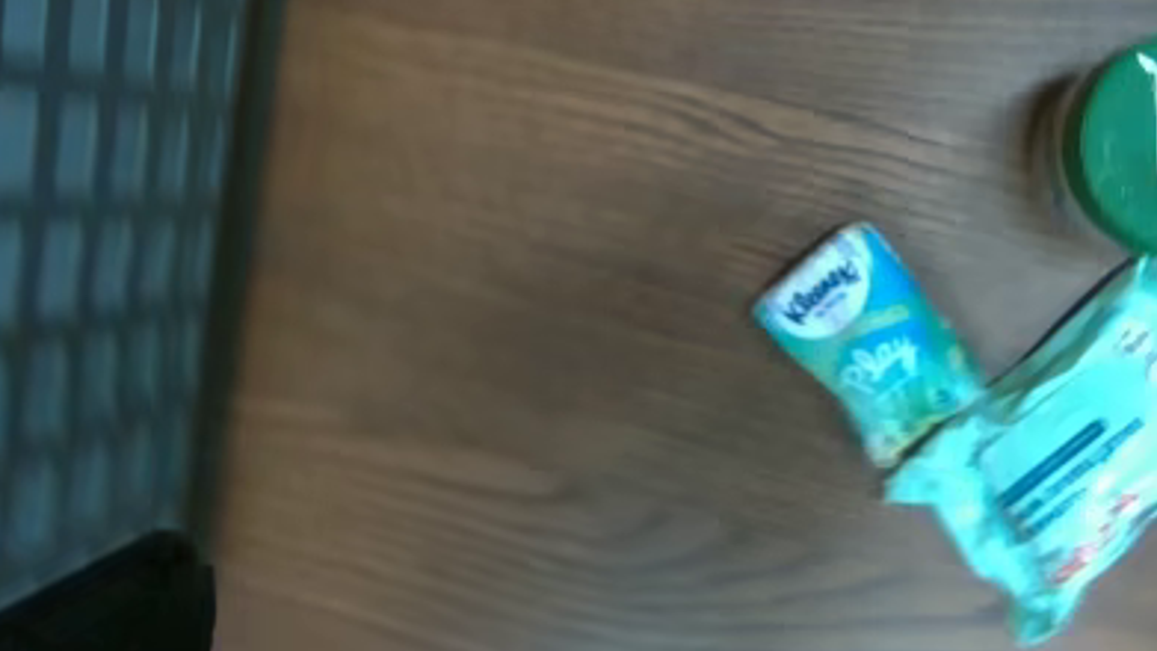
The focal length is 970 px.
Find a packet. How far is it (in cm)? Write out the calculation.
Location: (1143, 418)
Edges: (1021, 365), (1156, 517)
Span in the image = sqrt((1156 - 1021)^2 + (517 - 365)^2) = 203 px
Actual span ≈ 6.6 cm
Depth = focal length * actual span / span in the image = 970 * 6.6 / 203 = 31.5 cm
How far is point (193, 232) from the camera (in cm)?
34.4
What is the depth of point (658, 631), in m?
0.378
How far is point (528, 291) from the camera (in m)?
0.382
